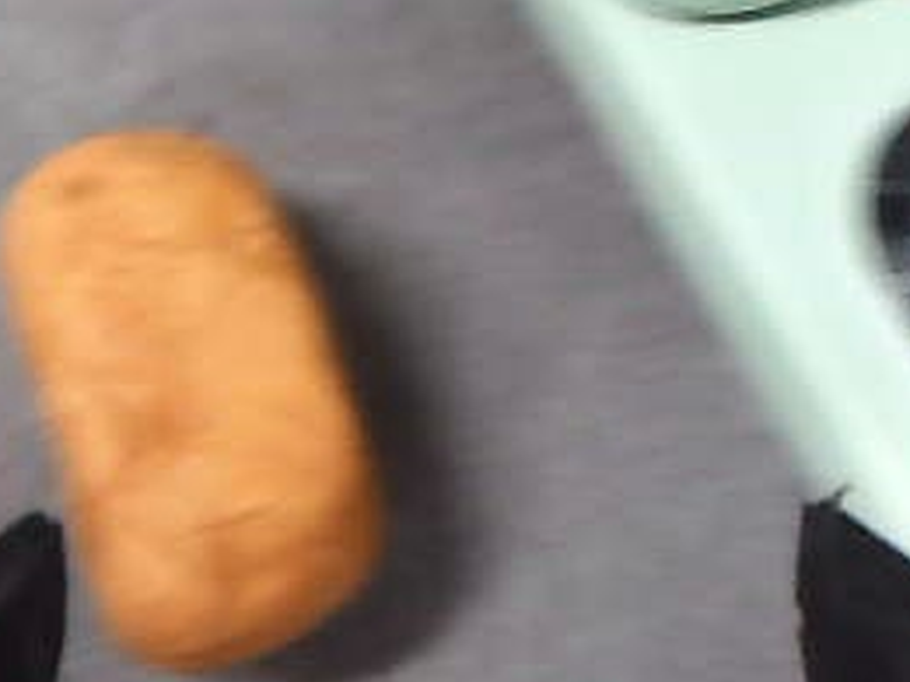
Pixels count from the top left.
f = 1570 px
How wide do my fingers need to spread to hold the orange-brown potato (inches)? roughly 1.8in
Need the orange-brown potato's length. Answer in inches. roughly 3.5in
